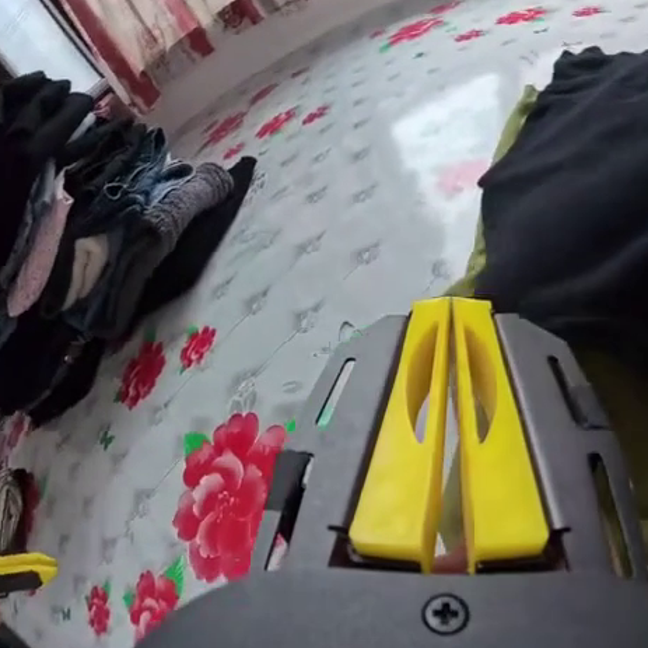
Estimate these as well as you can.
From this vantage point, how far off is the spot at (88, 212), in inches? The camera is 23.8 inches from the spot at (88, 212).
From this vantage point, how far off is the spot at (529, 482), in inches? The camera is 2.4 inches from the spot at (529, 482).
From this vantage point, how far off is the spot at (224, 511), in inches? The camera is 17.0 inches from the spot at (224, 511).
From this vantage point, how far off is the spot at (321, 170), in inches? The camera is 29.1 inches from the spot at (321, 170).
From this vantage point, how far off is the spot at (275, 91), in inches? The camera is 51.8 inches from the spot at (275, 91).
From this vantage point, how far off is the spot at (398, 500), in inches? The camera is 2.6 inches from the spot at (398, 500).
